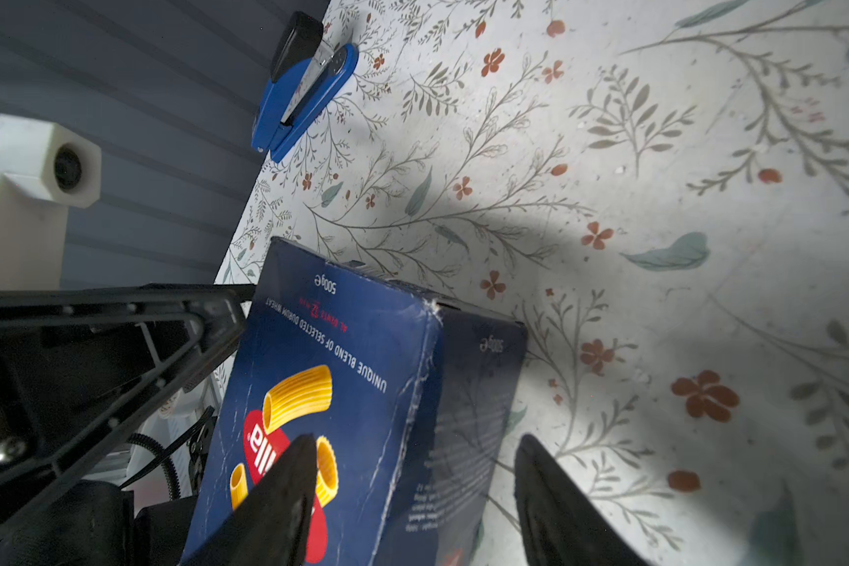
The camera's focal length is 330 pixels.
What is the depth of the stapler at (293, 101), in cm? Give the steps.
Real span ≈ 13.0 cm
Endpoints: (268, 152), (323, 42)
Span in the image = sqrt((323 - 268)^2 + (152 - 42)^2) = 123 px
Distance = focal length * real span / span in the image = 330 * 13.0 / 123 = 34.9 cm
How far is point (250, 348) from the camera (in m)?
0.19
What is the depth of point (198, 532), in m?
0.20
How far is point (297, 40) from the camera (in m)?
0.29
